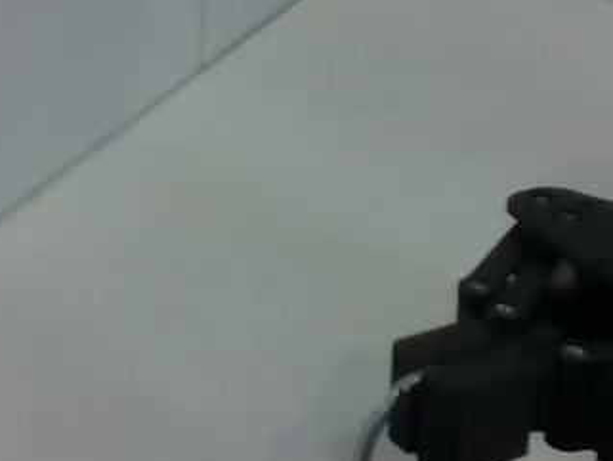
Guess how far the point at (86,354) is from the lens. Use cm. about 47.6 cm
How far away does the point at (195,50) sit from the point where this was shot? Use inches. about 24.2 in
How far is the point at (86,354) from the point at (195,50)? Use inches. about 8.1 in
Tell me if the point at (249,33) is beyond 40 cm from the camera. yep
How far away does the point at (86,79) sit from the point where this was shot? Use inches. about 21.3 in
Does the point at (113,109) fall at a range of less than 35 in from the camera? yep
